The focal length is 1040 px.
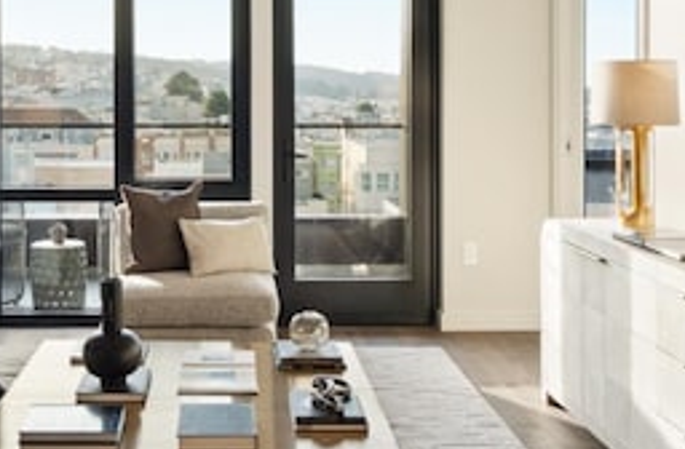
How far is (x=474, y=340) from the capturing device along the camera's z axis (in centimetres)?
596

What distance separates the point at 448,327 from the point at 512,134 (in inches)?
45.7

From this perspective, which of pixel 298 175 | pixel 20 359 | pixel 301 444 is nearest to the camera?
pixel 301 444

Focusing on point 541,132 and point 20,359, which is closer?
point 20,359

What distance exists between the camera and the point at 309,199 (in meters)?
6.16

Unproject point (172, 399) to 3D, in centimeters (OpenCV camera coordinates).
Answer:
(-55, 56, 334)

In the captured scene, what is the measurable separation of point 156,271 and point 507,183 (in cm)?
218

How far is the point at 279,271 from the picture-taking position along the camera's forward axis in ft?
20.1

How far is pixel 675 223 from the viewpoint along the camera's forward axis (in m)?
4.62

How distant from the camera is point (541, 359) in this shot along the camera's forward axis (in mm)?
5107

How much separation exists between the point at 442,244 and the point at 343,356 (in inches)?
95.5

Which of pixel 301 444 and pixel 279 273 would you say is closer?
pixel 301 444

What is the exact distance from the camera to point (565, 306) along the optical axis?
4.48m

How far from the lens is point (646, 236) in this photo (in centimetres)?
408

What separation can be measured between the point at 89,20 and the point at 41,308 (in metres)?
1.72

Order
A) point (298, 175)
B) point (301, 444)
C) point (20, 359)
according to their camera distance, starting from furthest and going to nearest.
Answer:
1. point (298, 175)
2. point (20, 359)
3. point (301, 444)

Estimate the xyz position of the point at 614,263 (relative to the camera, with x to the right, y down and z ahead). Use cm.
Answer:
(96, 13, 396)

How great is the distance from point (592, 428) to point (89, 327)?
2983 mm

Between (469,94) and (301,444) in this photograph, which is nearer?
(301,444)

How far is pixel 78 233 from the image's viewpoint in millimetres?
5985

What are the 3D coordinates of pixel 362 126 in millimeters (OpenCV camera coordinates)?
(107, -576, 6178)

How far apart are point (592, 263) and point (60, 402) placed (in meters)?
2.09

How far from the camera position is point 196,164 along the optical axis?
238 inches
